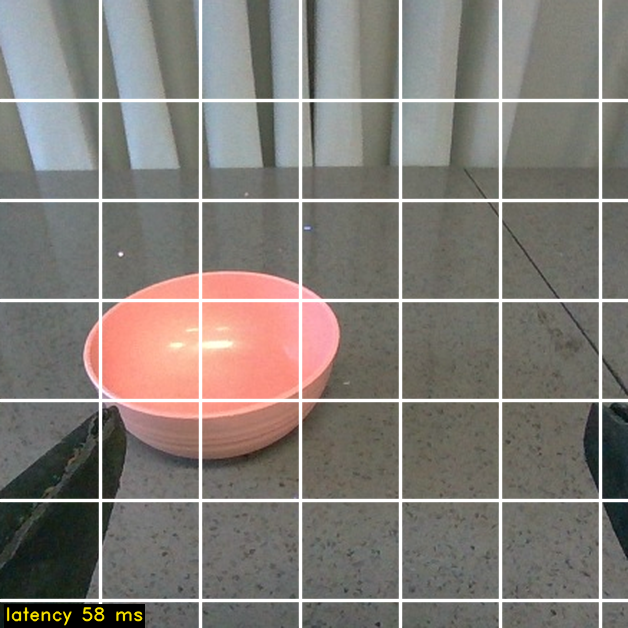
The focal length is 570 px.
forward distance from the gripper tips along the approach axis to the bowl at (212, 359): 219 mm
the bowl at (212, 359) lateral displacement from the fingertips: Left: 59 mm
